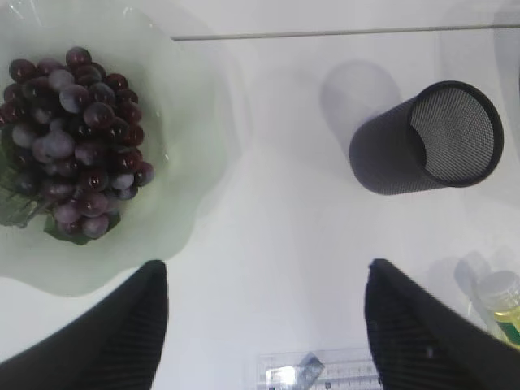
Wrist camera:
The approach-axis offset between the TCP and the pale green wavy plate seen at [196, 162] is 20.8 centimetres.
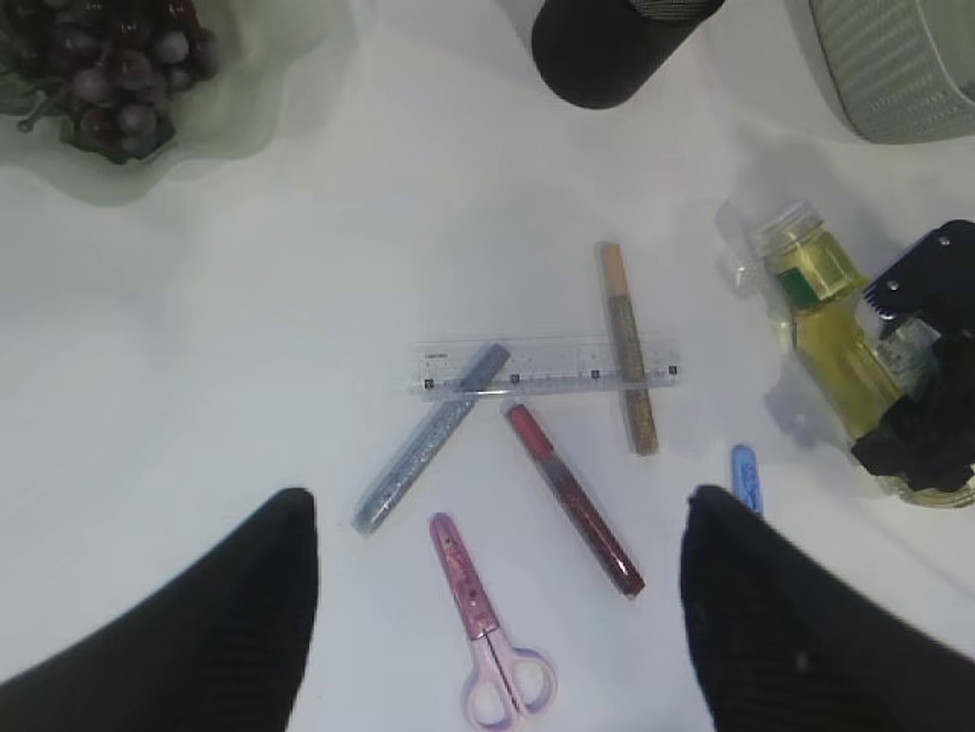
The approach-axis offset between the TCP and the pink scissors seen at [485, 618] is 23.2 centimetres.
